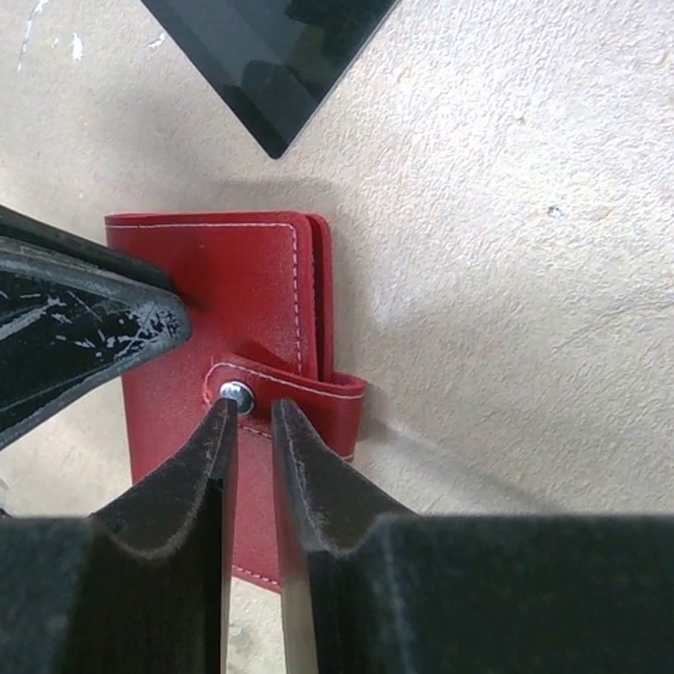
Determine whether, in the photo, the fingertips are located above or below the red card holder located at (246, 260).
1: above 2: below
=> 2
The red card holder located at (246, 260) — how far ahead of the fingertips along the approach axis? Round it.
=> 1 in
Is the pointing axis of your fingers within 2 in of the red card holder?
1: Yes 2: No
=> 1
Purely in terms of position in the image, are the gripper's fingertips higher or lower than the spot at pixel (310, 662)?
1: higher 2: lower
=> 1
